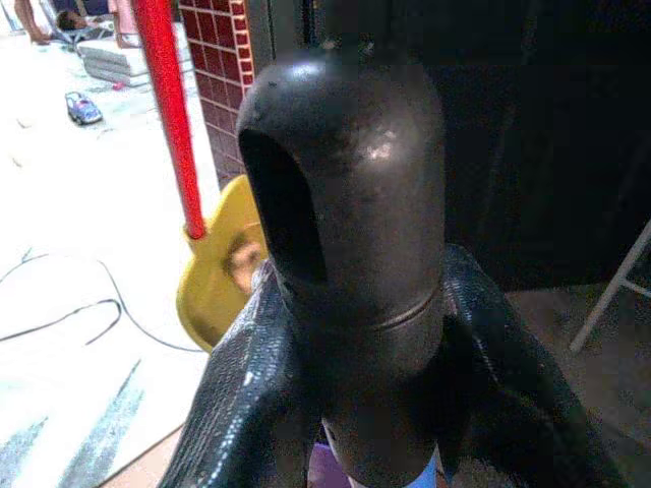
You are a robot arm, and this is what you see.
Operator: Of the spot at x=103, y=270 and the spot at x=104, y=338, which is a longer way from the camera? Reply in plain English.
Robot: Of the spot at x=103, y=270 and the spot at x=104, y=338, the more remote from the camera is the spot at x=103, y=270.
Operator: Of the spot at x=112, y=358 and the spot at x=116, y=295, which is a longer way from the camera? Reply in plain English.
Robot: Of the spot at x=112, y=358 and the spot at x=116, y=295, the more remote from the camera is the spot at x=116, y=295.
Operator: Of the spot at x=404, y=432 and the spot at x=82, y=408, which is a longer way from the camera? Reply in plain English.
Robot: Of the spot at x=404, y=432 and the spot at x=82, y=408, the more remote from the camera is the spot at x=82, y=408.
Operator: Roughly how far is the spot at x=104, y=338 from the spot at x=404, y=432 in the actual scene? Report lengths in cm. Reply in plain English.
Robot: Going straight from the spot at x=104, y=338 to the spot at x=404, y=432 covers 118.1cm.
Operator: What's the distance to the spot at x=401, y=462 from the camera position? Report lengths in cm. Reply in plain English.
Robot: Measured from the camera, the spot at x=401, y=462 is 7.8cm away.
